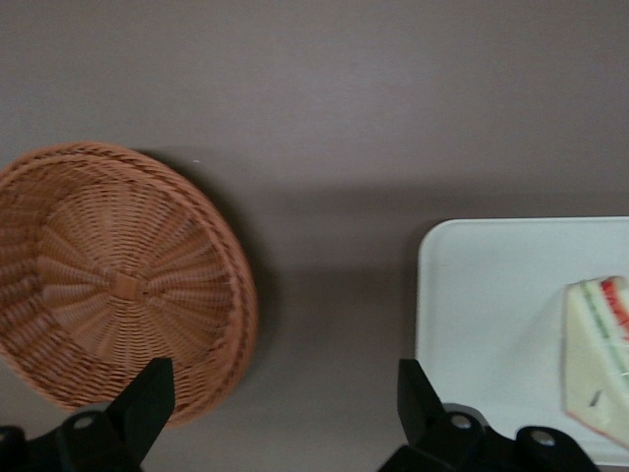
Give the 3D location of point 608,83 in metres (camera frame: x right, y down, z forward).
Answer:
(0.243, -0.132, 0.316)

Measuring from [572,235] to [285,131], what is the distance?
0.282 m

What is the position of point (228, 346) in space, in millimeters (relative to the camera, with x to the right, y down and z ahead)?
(-89, 106, 381)

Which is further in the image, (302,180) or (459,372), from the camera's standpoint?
(459,372)

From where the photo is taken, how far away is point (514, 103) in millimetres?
328

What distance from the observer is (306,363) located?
41.5cm

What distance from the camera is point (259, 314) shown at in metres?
0.405

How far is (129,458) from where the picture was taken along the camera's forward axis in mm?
83

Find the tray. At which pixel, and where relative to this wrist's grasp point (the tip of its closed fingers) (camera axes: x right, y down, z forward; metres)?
(472, 296), offset (0.165, 0.002, 0.210)

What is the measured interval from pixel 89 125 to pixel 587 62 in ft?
1.485

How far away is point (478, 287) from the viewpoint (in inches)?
14.59

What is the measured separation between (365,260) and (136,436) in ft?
0.932

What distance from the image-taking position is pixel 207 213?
1.044ft

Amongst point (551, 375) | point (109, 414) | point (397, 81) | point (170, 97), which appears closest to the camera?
point (109, 414)

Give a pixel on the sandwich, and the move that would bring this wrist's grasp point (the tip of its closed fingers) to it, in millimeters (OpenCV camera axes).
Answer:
(600, 355), offset (278, 55, 193)

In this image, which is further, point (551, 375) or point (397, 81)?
point (551, 375)

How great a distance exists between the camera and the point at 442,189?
1.157ft

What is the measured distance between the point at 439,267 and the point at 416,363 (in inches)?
9.66

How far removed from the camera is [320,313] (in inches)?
15.67
